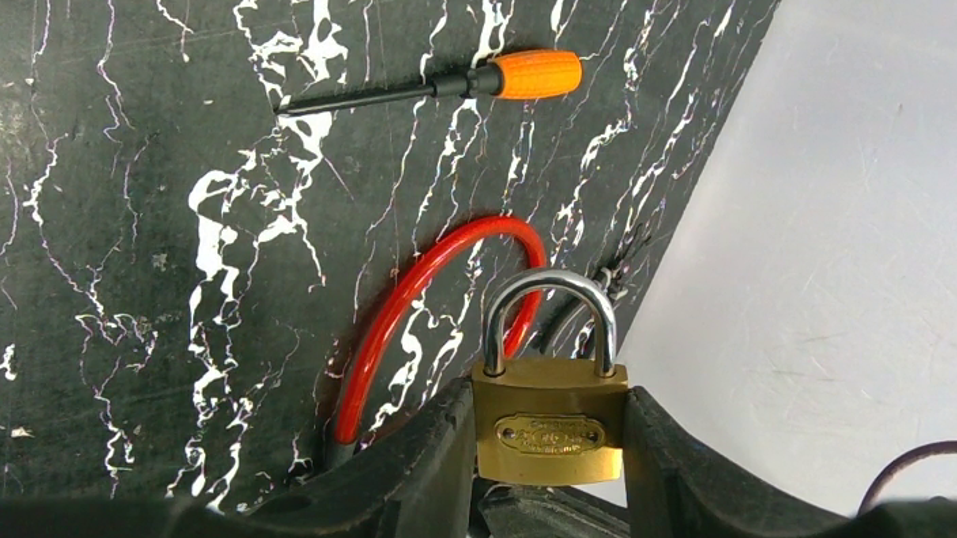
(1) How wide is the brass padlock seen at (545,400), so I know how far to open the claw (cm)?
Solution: About 3.7 cm
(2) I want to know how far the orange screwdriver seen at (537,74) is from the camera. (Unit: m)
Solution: About 0.334 m
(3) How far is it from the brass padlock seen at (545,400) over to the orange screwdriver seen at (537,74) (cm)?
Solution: About 25.2 cm
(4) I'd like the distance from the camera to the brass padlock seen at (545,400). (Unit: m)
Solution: About 0.140 m
